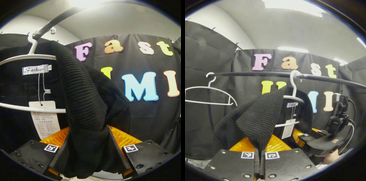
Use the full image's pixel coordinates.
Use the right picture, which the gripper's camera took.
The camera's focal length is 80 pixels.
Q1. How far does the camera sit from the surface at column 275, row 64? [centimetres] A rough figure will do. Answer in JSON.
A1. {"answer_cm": 113}

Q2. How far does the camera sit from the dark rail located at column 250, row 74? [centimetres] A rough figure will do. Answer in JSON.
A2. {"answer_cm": 29}

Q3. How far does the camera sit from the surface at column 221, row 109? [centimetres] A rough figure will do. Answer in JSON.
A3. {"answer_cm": 89}

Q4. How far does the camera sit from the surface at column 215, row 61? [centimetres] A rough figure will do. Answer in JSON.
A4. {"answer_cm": 77}

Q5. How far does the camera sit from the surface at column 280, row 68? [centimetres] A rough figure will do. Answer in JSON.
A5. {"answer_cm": 111}

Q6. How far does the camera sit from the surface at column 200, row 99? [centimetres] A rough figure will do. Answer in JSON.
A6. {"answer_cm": 59}

